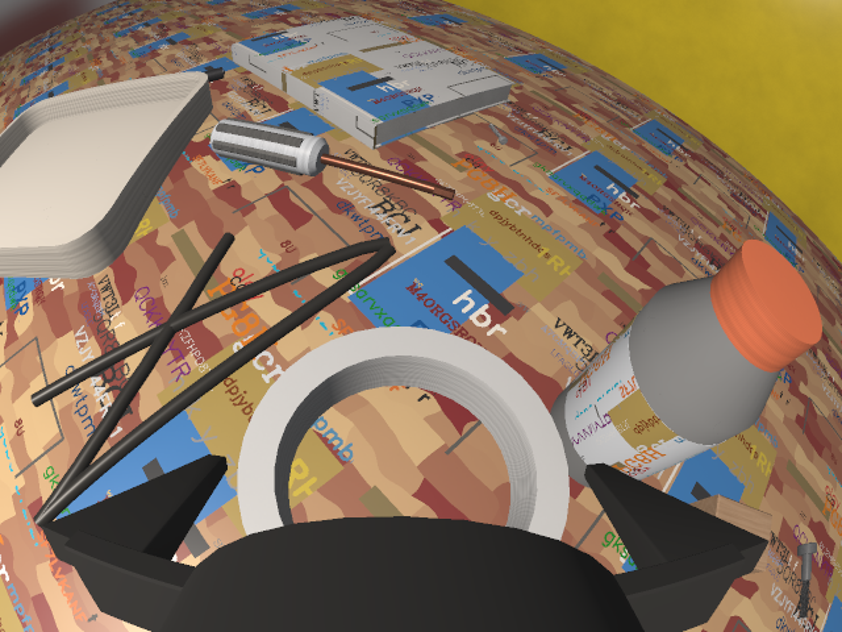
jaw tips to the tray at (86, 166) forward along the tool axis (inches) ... 5.0
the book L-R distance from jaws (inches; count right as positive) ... -1.0
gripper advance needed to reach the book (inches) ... 7.7
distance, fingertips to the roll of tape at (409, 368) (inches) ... 1.8
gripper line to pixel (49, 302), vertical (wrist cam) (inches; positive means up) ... +1.5
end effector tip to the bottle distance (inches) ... 2.9
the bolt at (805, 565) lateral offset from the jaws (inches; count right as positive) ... +7.5
